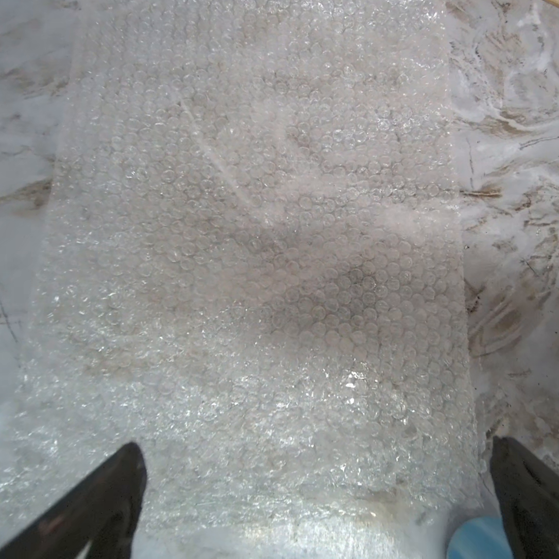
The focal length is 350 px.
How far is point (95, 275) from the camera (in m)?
0.24
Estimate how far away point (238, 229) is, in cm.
25.3
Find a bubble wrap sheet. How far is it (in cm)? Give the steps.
Location: (247, 332)
Opposite edges: (45, 241), (461, 254)
Size in the image = sqrt((461 - 45)**2 + (254 - 241)**2) = 416 px
Actual size ~ 29.9 cm
Depth = focal length * actual size / size in the image = 350 * 29.9 / 416 = 25.2 cm
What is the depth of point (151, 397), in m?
0.22
